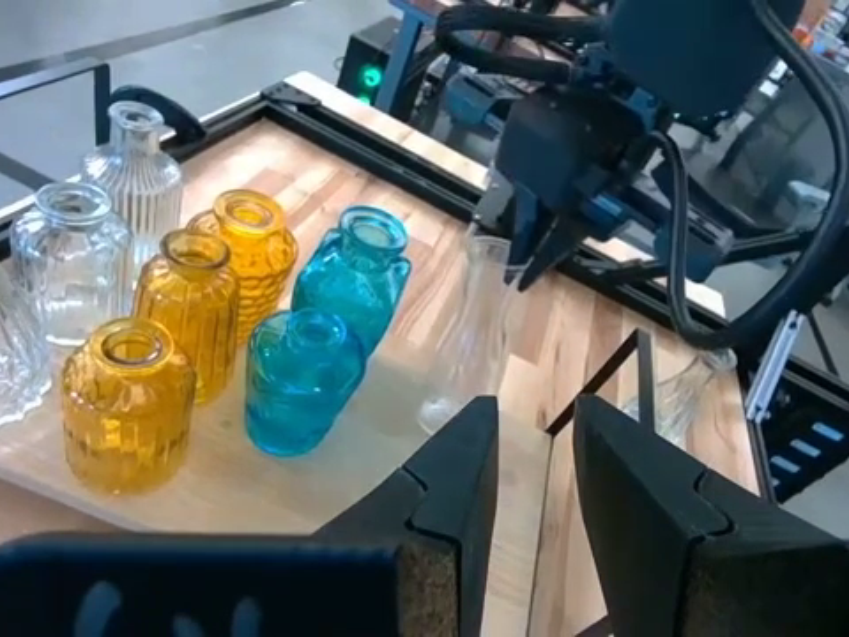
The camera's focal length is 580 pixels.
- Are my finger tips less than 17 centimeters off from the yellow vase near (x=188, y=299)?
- no
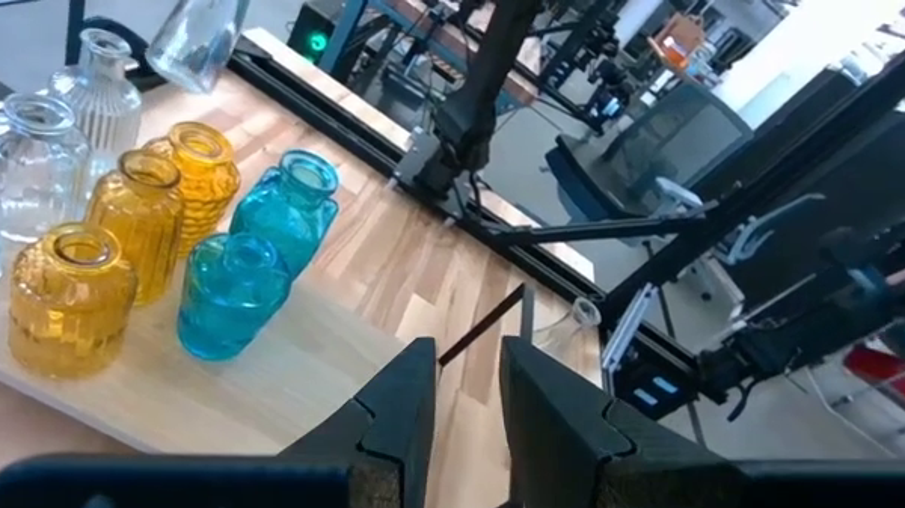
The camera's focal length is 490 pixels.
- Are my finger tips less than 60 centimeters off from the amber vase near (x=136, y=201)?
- yes
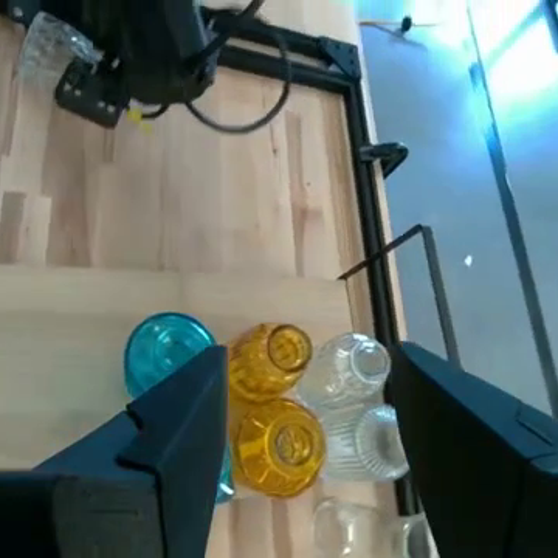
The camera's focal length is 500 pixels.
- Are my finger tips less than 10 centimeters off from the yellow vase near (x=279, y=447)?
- no
